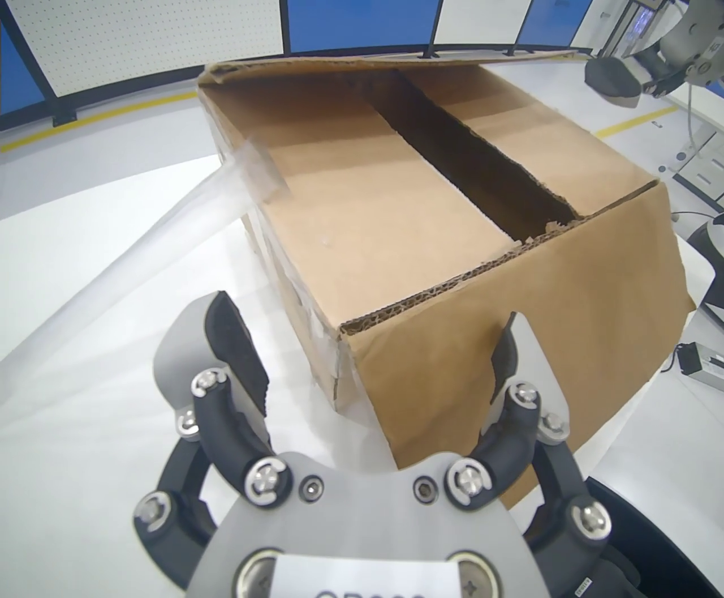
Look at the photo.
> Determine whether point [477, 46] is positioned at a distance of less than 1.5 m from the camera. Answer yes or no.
No.
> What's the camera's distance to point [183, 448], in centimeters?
7.6 cm.
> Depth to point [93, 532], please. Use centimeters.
17.1 cm.
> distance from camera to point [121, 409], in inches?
8.5 in.
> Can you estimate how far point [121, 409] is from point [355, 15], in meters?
2.924 m.
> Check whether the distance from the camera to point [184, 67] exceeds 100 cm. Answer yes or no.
Yes.
